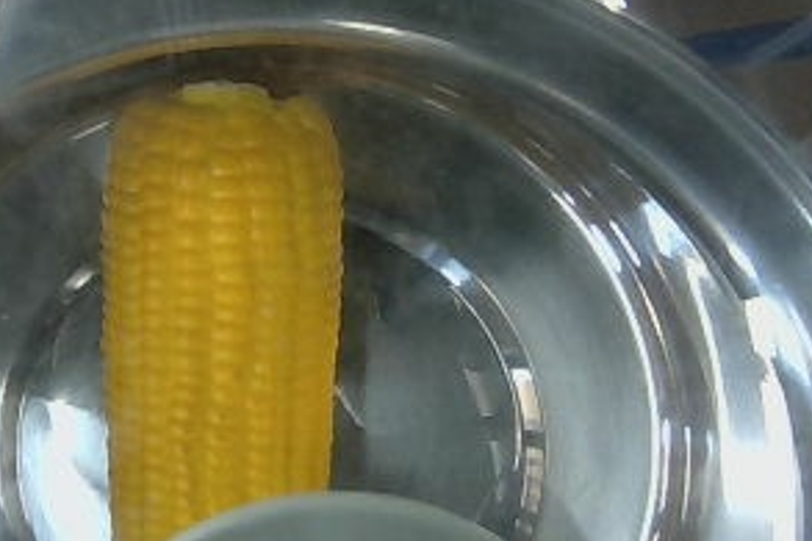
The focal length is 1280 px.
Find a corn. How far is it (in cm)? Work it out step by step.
Pixel: (223, 198)
Edge pixels: (106, 327), (336, 327)
Size in pixels = 336 − 106 = 230 px
Physical size ≈ 4.8 cm
Depth = focal length × physical size / size in pixels = 1280 × 4.8 / 230 = 26.7 cm
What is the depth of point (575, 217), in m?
0.287
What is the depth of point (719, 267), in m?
0.237
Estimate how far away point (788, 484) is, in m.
0.247
